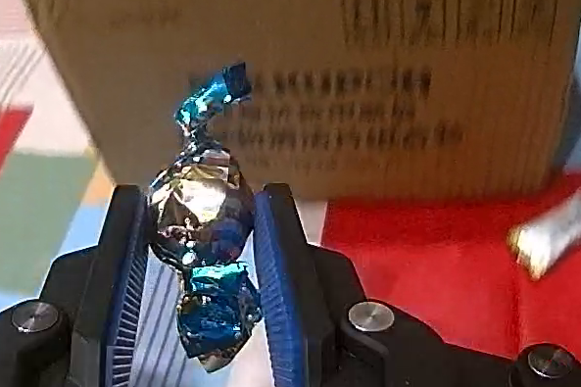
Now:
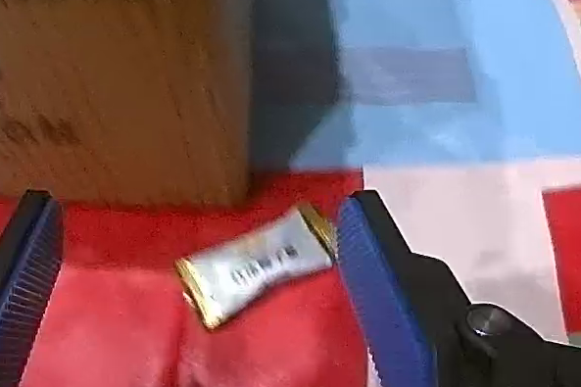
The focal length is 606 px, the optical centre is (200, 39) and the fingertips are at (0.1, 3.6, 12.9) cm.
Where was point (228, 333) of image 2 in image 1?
[550, 281]
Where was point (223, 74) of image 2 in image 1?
[562, 95]
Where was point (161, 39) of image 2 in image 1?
[546, 69]
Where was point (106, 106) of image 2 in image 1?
[490, 118]
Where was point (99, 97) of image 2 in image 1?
[490, 111]
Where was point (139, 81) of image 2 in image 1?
[523, 94]
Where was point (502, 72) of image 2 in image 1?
out of view
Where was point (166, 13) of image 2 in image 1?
[555, 52]
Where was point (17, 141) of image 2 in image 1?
[409, 147]
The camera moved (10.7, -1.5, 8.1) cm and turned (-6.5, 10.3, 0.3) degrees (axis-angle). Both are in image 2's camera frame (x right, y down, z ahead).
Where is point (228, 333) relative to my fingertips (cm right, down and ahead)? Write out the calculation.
In image 1: (550, 281)
Lens distortion: too large to triangulate
Depth by eye ≈ 18.5 cm
Right of the camera ≈ 1.0 cm
Down from the camera ≈ 9.8 cm
Offset = (right, down, depth) - fingertips = (1.0, 9.8, 18.5) - (0.1, 3.6, 12.9) = (0.9, 6.2, 5.6) cm
Between the fingers? no
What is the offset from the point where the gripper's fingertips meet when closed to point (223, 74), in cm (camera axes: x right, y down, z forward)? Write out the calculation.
In image 1: (562, 95)
Lens distortion: too large to triangulate
Depth by eye ≈ 16.3 cm
Right of the camera = (x - centre x) × depth / focal length = (223 - 200) × 16.3 / 606 = 0.6 cm
Down from the camera = (y - centre y) × depth / focal length = (74 - 39) × 16.3 / 606 = 0.9 cm
Offset = (right, down, depth) - fingertips = (0.6, 0.9, 16.3) - (0.1, 3.6, 12.9) = (0.5, -2.7, 3.4) cm
Between the fingers? no
